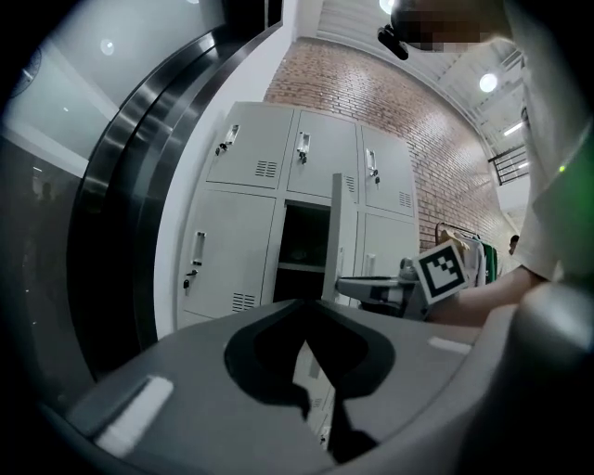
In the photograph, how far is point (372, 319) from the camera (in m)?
0.07

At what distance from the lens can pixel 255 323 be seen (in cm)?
6.8

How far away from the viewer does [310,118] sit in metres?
0.50

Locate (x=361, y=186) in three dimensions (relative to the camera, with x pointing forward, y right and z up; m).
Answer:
(0.487, 0.233, 0.183)

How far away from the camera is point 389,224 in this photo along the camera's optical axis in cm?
47.9

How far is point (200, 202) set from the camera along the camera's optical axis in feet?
1.32

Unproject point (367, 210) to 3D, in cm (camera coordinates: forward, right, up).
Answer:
(47.5, 24.4, 8.8)

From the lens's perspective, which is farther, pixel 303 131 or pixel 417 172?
pixel 417 172

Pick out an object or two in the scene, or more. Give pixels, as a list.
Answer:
- brick wall [371,92]
- door [338,241]

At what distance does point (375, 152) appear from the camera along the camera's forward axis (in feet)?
1.71

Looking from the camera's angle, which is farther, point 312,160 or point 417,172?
point 417,172

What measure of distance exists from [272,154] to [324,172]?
0.20 meters

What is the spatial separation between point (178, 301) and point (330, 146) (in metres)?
0.80

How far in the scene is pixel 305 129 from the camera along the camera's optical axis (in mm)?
493

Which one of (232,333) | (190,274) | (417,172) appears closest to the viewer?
(232,333)

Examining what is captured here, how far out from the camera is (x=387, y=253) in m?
0.46

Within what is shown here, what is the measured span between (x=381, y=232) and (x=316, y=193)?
0.28m

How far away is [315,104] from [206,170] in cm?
113.5
